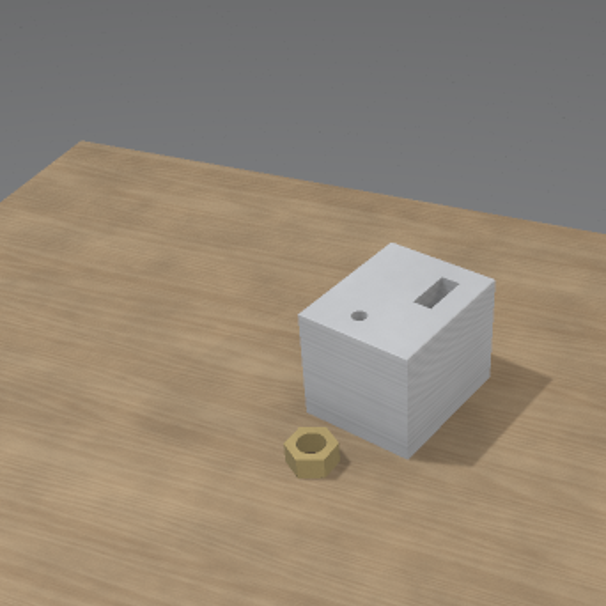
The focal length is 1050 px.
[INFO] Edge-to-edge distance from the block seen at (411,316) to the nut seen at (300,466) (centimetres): 1.5
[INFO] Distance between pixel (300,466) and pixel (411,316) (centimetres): 9.9
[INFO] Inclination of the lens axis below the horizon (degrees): 35
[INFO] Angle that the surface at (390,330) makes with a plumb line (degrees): 90
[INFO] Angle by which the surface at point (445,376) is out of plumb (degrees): 0
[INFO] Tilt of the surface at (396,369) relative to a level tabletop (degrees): 90
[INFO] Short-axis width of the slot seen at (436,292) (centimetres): 1.2
